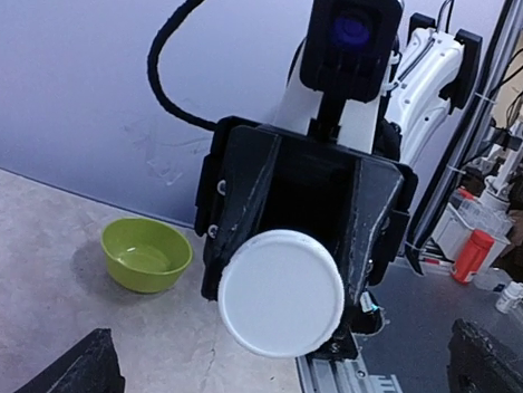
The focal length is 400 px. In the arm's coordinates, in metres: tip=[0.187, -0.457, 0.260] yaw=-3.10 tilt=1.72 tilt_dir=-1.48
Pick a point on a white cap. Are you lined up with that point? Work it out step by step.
White cap: pixel (281, 290)
Where the gripper would land if it went straight down: (283, 352)
Error right in the image ≈ -0.007 m
Error up in the image ≈ -0.004 m
Image right, in the arm's axes = (cos(yaw), sin(yaw)) = (cos(-3.10), sin(-3.10)) = (-0.999, -0.042)
Image up, in the arm's axes = (-sin(yaw), cos(yaw)) = (0.042, -0.999)
Move = error right * image right + error up * image up = -0.007 * (-0.999, -0.042) + (-0.004) * (0.042, -0.999) = (0.007, 0.004) m
Target = tip + move = (0.187, -0.457) + (0.007, 0.004) = (0.194, -0.453) m
Length of the move = sqrt(0.007^2 + 0.004^2) = 0.008 m
Lined up (within 0.02 m)? 0.008 < 0.02, so yes
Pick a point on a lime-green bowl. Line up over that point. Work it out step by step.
Lime-green bowl: pixel (147, 253)
Where the gripper would land if it went straight down: (283, 352)
Error right in the image ≈ -0.107 m
Error up in the image ≈ 0.348 m
Image right, in the arm's axes = (cos(yaw), sin(yaw)) = (cos(-3.10), sin(-3.10)) = (-0.999, -0.042)
Image up, in the arm's axes = (-sin(yaw), cos(yaw)) = (0.042, -0.999)
Move = error right * image right + error up * image up = -0.107 * (-0.999, -0.042) + 0.348 * (0.042, -0.999) = (0.122, -0.343) m
Target = tip + move = (0.187, -0.457) + (0.122, -0.343) = (0.309, -0.800) m
Length of the move = sqrt(0.122^2 + (-0.343)^2) = 0.364 m
Already lined up (within 0.02 m)? 0.364 >= 0.02, so no
